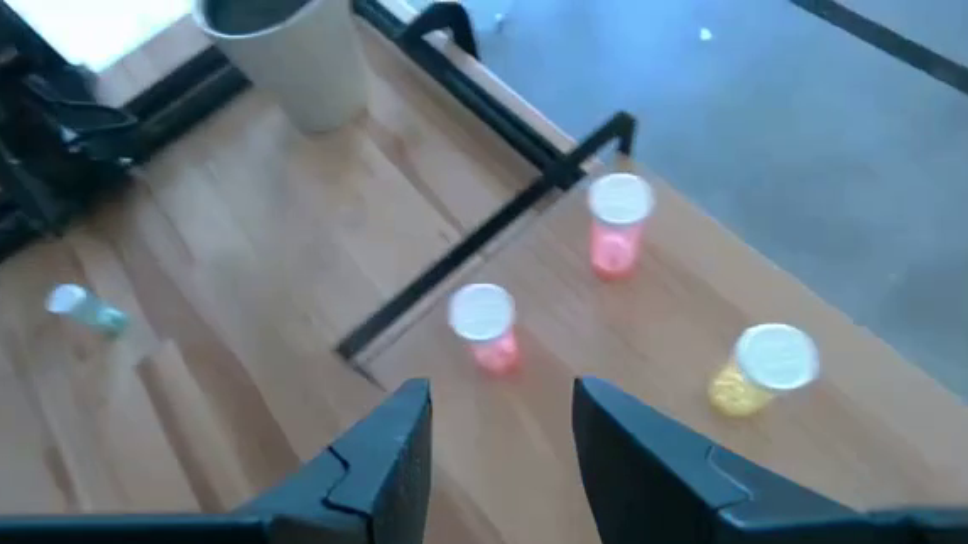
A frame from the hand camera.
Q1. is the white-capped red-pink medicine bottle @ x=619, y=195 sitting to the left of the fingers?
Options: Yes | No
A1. No

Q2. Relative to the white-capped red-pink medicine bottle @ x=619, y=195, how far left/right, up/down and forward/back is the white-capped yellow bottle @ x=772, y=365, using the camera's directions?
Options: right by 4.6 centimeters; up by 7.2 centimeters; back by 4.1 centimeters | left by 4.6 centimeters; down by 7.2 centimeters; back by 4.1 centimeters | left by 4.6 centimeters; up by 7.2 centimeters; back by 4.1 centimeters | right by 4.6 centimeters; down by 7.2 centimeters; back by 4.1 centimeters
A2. right by 4.6 centimeters; down by 7.2 centimeters; back by 4.1 centimeters

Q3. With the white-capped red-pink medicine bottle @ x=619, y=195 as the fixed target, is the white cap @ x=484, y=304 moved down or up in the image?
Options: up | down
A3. up

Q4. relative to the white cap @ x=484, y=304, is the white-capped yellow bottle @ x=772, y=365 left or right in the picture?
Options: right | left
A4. right

